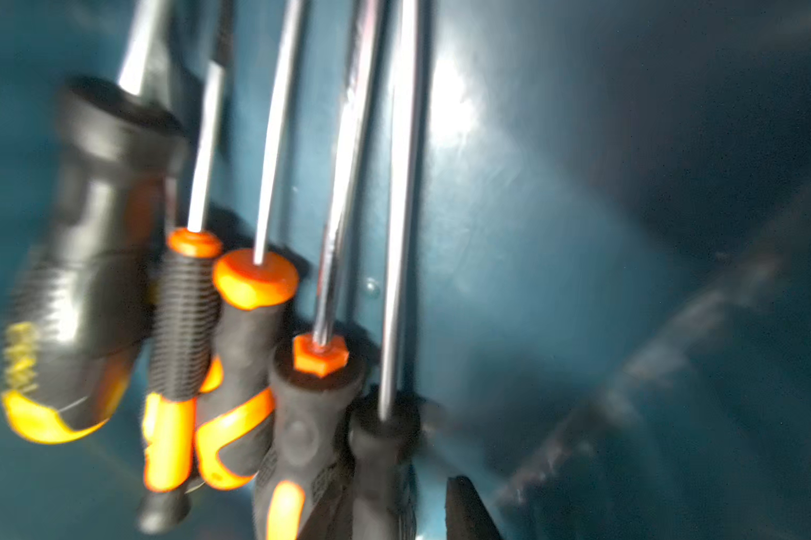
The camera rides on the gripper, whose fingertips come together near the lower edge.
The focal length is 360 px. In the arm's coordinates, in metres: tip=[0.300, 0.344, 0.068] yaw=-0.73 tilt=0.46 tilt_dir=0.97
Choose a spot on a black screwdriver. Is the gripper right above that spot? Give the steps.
Black screwdriver: at (382, 492)
Where the gripper would land: (414, 485)
Offset right in the image ~ -0.010 m
Offset up in the image ~ 0.001 m
Image right, in the arm's axes = (cos(yaw), sin(yaw)) = (cos(-0.73), sin(-0.73)) = (0.745, -0.667)
Image up, in the arm's axes = (-sin(yaw), cos(yaw)) = (0.667, 0.745)
Move = offset right * image right + offset up * image up = -0.010 * (0.745, -0.667) + 0.001 * (0.667, 0.745) = (-0.007, 0.007) m
Goal = tip + move = (0.300, 0.344) + (-0.007, 0.007) = (0.293, 0.351) m
Distance to move = sqrt((-0.007)**2 + 0.007**2) = 0.010 m
Lined up (within 0.02 m)? 0.010 < 0.02, so yes
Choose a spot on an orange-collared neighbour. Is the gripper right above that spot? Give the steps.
Orange-collared neighbour: at (304, 437)
Where the gripper would land: (414, 485)
Offset right in the image ~ -0.029 m
Offset up in the image ~ 0.018 m
Image right, in the arm's axes = (cos(yaw), sin(yaw)) = (cos(-0.73), sin(-0.73)) = (0.745, -0.667)
Image up, in the arm's axes = (-sin(yaw), cos(yaw)) = (0.667, 0.745)
Move = offset right * image right + offset up * image up = -0.029 * (0.745, -0.667) + 0.018 * (0.667, 0.745) = (-0.010, 0.033) m
Goal = tip + move = (0.300, 0.344) + (-0.010, 0.033) = (0.290, 0.377) m
Distance to move = sqrt((-0.010)**2 + 0.033**2) = 0.034 m
Lined up (within 0.02 m)? 0.034 >= 0.02, so no
